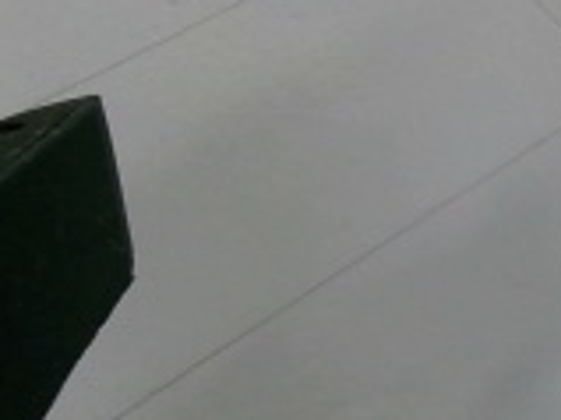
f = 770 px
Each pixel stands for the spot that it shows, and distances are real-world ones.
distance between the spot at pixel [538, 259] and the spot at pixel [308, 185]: 6.5 cm
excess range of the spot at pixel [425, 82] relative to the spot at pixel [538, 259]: 3.0 cm
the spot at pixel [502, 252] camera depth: 19.5 cm
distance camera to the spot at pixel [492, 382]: 18.1 cm
